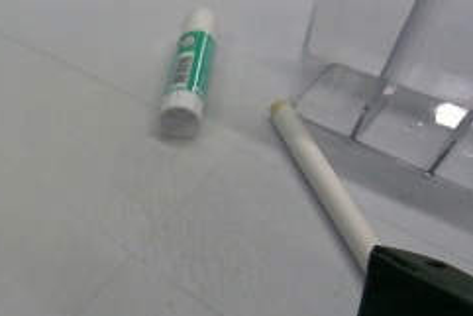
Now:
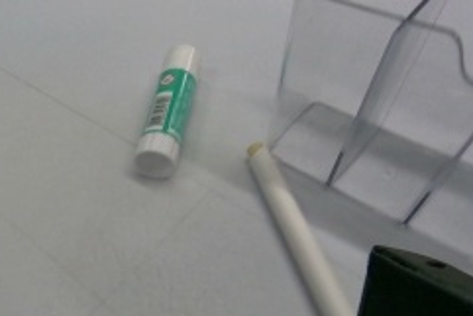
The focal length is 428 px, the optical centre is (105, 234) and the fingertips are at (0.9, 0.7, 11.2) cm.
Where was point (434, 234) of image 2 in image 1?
[459, 181]
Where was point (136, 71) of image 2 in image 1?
[152, 38]
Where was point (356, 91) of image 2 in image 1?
[376, 53]
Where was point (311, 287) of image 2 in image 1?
[343, 232]
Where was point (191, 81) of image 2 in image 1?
[211, 43]
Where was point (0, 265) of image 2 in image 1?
[27, 224]
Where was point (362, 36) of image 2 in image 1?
out of view
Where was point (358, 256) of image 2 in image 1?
[386, 204]
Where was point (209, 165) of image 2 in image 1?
[231, 124]
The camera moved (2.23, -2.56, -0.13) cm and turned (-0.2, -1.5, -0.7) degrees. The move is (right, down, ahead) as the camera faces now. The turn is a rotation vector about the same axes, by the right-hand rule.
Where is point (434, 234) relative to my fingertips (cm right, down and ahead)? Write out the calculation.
Match in image 1: (459, 181)
Lens distortion: small
With the camera's turn undone = (459, 181) rotated by (0.2, 1.5, 0.7) degrees = (479, 183)
Parallax in y = 183 - 234 = -51 px
Pixels from centre = 183 - 234 = -51 px
Depth = (focal length * move down - pixels from centre * move ahead) / parallax = (428 * (-2.56) - (-51) * (-0.13)) / (-51) = (-1095.68 - 6.63) / (-51) = -1102.31 / (-51) = 21.6 cm
Right of the camera ≈ 16.8 cm
Down from the camera ≈ 0.0 cm
Offset = (right, down, depth) - fingertips = (16.8, 0.0, 21.6) - (0.9, 0.7, 11.2) = (15.9, -0.7, 10.4) cm
Between the fingers? no
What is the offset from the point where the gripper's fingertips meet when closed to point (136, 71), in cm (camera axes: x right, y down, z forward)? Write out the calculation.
Match in image 1: (152, 38)
Lens distortion: small
With the camera's turn undone = (152, 38) rotated by (0.2, 1.5, 0.7) degrees = (166, 36)
Parallax in y = 36 - 71 = -35 px
Pixels from centre = 36 - 234 = -198 px
Depth = (focal length * move down - pixels from centre * move ahead) / parallax = (428 * (-2.56) - (-198) * (-0.13)) / (-35) = (-1095.68 - 25.74) / (-35) = -1121.42 / (-35) = 32.0 cm
Right of the camera = (x - centre x) * depth / focal length = (136 - 105) * 32.0 / 428 = 2.3 cm
Down from the camera = (y - centre y) * depth / focal length = (71 - 234) * 32.0 / 428 = -12.2 cm
Offset = (right, down, depth) - fingertips = (2.3, -12.2, 32.0) - (0.9, 0.7, 11.2) = (1.4, -12.9, 20.8) cm
Between the fingers? no
